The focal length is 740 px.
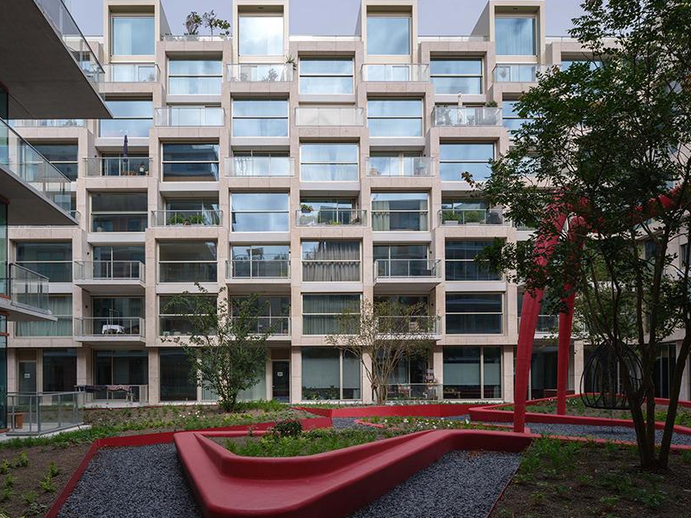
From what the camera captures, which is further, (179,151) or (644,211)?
(179,151)

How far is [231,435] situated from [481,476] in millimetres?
7119

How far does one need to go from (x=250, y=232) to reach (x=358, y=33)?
47.7 feet

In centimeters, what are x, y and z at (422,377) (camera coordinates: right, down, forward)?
(407, 624, 3930)

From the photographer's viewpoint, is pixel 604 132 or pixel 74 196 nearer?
pixel 604 132

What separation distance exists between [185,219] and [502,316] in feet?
56.9

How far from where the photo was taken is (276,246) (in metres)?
38.9

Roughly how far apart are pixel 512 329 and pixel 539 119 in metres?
28.1

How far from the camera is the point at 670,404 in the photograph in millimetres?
11427

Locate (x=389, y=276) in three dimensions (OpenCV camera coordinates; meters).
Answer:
(2.24, 0.90, 38.09)

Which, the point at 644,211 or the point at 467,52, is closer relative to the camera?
the point at 644,211

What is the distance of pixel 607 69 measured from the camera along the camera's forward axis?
11.3 meters

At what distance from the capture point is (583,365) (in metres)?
40.1

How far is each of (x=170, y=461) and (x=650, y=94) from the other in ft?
34.8

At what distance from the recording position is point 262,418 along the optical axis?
2246cm

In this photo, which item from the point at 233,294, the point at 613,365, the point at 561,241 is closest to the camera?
the point at 561,241

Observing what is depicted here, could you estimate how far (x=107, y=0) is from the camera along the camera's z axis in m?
40.5

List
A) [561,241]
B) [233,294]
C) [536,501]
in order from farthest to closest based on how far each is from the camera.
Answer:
[233,294], [561,241], [536,501]

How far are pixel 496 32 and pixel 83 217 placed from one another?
25.4m

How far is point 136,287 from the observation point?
37.7 metres

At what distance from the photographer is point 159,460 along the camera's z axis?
14.4 meters

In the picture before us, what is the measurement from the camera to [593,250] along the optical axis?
11783 mm

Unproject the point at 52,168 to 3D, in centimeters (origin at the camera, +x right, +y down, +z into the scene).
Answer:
(-859, -267, 2146)
